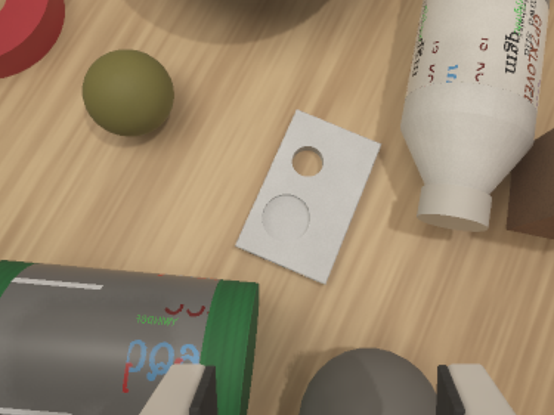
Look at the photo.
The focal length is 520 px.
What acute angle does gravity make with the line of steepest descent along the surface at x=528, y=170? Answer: 0°.
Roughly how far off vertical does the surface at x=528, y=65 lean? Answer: 58°.
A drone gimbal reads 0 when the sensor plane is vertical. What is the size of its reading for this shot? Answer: 81°.
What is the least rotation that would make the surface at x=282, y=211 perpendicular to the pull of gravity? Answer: 0°.
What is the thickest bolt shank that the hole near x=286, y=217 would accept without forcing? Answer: 0.9 inches.
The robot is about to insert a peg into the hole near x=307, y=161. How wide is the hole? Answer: 0.6 inches.
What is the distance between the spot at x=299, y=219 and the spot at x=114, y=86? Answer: 3.9 inches.
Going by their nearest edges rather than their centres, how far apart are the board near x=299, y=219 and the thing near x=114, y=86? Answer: 2.1 inches.
